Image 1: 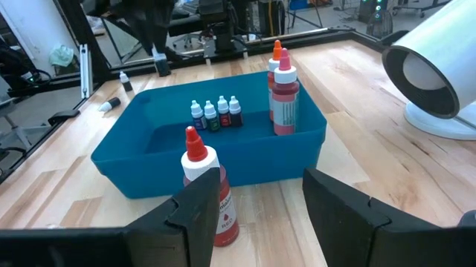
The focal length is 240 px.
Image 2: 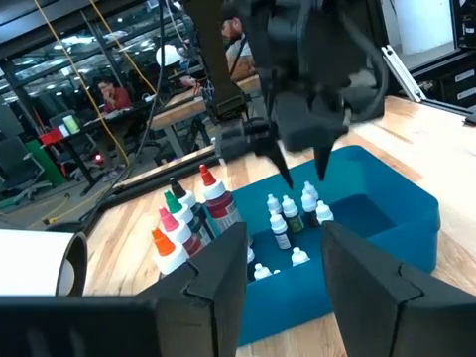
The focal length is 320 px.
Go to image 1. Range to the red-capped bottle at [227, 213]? The red-capped bottle at [227, 213] sits 206 millimeters from the camera.
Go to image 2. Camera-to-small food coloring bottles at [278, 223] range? The distance from the camera to the small food coloring bottles at [278, 223] comes out to 375 millimeters.
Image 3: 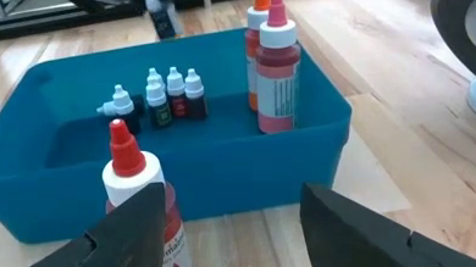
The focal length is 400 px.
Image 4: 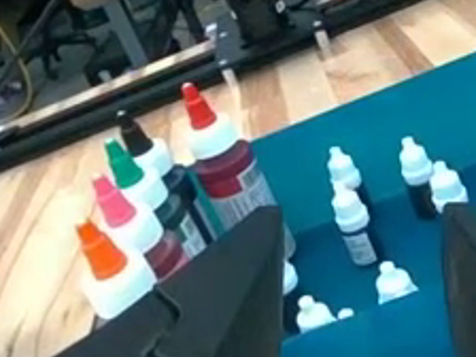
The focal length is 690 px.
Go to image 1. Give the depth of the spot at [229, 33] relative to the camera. The spot at [229, 33] has a depth from the camera of 667 millimeters.
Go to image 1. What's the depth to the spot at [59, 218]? The spot at [59, 218] appears at a camera distance of 285 millimeters.
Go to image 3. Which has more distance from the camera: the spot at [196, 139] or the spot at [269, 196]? Between the spot at [269, 196] and the spot at [196, 139], the greater distance from the camera belongs to the spot at [196, 139].
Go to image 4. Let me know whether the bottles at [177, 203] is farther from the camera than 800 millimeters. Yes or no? No
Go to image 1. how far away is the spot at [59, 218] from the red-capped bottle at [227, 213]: The spot at [59, 218] lies at a distance from the red-capped bottle at [227, 213] of about 219 millimeters.
